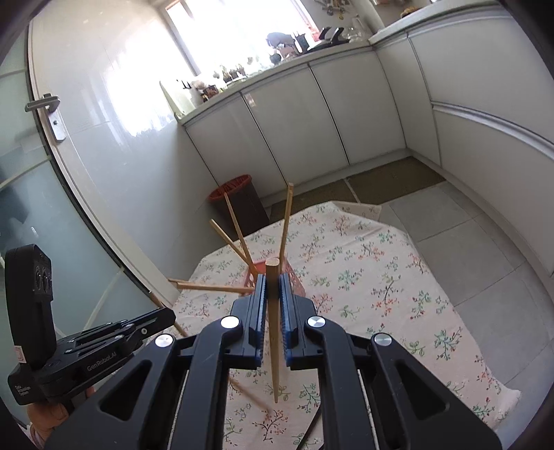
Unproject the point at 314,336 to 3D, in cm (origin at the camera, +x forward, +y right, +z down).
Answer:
(6.9, 1.5, 3.9)

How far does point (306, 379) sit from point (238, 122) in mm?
1182

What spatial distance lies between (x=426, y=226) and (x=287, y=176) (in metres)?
0.829

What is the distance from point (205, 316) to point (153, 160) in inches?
28.51

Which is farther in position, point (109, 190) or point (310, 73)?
point (310, 73)

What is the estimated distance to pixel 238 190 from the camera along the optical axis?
1.024 m

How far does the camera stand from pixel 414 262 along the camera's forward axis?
0.319 metres

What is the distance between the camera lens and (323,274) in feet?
1.341

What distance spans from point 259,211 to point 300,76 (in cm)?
77.8

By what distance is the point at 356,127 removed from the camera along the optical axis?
1035 millimetres

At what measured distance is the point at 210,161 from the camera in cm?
122.0

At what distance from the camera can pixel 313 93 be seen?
3.132 feet

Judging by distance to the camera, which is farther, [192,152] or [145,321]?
[192,152]

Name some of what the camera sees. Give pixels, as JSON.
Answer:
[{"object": "handle", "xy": [51, 114]}, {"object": "basket", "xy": [295, 278]}]

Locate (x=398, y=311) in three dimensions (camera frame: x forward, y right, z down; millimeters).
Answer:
(270, 192, 126)

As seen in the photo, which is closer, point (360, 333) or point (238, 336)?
point (238, 336)

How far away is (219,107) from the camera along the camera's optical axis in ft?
3.365

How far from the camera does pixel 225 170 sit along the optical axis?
124.9cm
